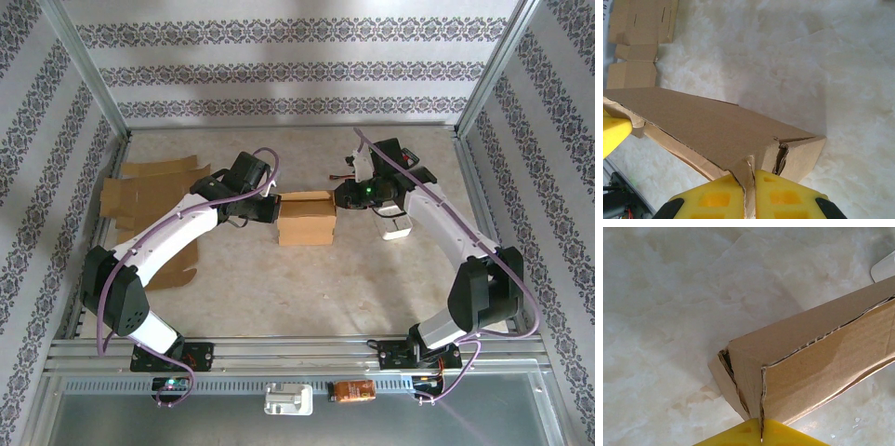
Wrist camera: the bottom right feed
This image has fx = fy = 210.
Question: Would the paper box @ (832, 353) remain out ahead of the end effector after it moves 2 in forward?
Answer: no

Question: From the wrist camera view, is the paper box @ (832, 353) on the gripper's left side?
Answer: no

